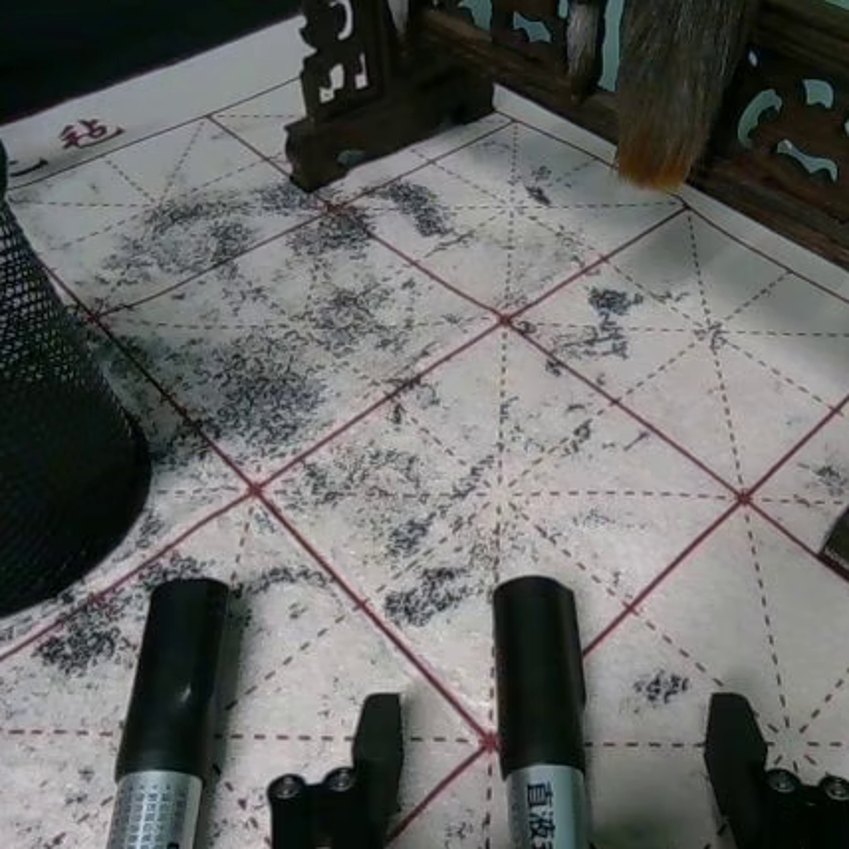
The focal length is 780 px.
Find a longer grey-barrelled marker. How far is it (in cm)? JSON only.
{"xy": [169, 750], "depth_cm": 16.3}
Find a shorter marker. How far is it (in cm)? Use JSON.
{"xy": [542, 732], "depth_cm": 16.7}
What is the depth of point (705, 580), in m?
0.209
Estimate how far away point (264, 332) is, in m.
0.263
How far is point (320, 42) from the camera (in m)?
0.280
